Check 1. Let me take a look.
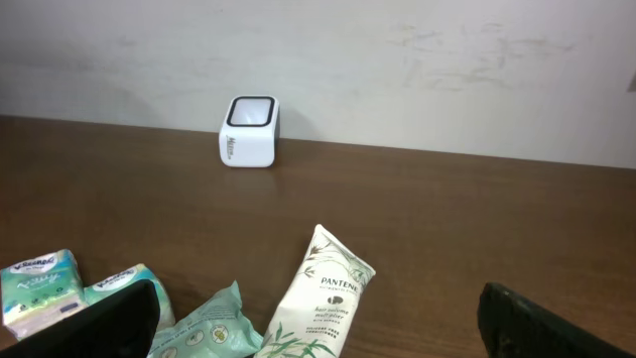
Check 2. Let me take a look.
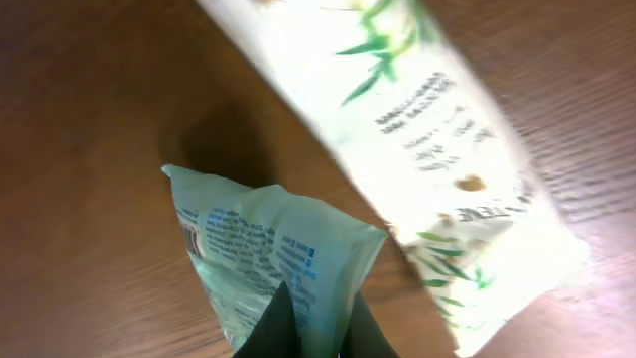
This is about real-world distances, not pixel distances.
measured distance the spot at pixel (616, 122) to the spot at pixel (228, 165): 16.7 centimetres.
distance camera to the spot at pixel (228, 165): 15.8 centimetres.
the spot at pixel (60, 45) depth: 14.7 centimetres.
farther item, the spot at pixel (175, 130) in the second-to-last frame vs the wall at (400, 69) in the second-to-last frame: The spot at pixel (175, 130) in the second-to-last frame.
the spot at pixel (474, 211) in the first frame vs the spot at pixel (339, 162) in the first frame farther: The spot at pixel (339, 162) in the first frame.
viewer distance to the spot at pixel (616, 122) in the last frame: 13.2 centimetres.
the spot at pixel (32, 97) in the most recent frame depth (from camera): 15.7 centimetres.
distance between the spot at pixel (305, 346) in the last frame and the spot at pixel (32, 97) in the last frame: 17.7 centimetres.
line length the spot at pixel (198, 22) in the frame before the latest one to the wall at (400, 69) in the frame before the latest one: 37.4 centimetres.
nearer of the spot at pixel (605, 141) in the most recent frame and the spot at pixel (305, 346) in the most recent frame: The spot at pixel (305, 346) in the most recent frame.
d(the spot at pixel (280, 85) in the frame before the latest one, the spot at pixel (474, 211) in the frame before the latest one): 39.8 centimetres.
